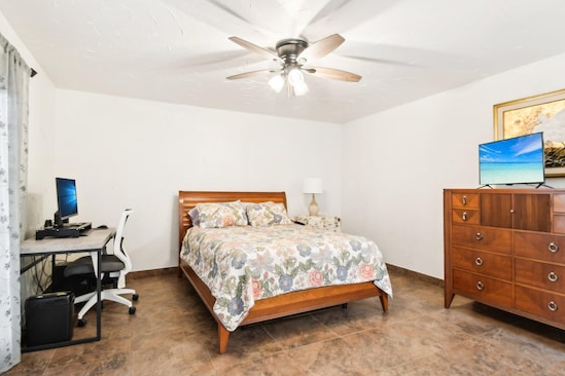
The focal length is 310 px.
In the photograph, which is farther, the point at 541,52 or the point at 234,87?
the point at 234,87

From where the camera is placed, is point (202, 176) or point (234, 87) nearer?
point (234, 87)

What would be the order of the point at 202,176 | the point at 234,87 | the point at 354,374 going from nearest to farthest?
the point at 354,374, the point at 234,87, the point at 202,176

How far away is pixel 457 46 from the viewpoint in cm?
262

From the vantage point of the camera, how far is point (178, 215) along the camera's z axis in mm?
4593

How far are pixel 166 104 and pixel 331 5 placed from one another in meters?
3.21

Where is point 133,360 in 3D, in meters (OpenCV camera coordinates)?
(-1.05, 1.22, 2.29)

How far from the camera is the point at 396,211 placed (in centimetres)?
453

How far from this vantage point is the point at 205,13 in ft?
7.33

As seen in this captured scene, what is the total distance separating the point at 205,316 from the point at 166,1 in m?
2.63

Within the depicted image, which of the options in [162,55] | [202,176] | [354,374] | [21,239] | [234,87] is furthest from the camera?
[202,176]

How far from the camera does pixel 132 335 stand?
8.78 ft

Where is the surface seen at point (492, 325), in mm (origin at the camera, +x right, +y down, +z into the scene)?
(1894, 1238, 2720)

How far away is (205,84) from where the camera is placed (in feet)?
12.3

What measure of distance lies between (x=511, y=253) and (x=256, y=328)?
7.57 feet

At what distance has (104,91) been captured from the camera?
4.18 metres

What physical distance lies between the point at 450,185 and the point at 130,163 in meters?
4.20

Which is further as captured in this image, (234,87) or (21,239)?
(234,87)

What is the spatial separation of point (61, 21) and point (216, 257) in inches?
85.3

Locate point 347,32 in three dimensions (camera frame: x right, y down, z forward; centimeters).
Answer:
(52, -123, 244)

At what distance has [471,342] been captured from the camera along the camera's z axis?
7.92 ft

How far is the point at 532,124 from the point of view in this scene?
291 centimetres

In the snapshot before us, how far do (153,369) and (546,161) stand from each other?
12.2 feet
